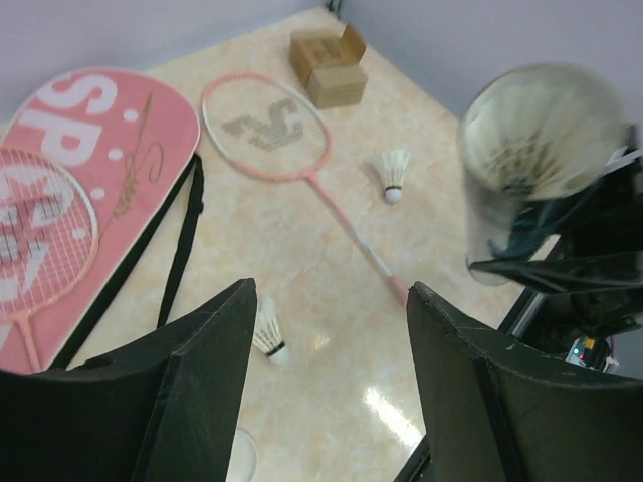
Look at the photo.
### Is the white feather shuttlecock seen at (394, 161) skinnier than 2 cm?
no

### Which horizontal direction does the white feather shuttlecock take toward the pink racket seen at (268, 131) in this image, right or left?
left

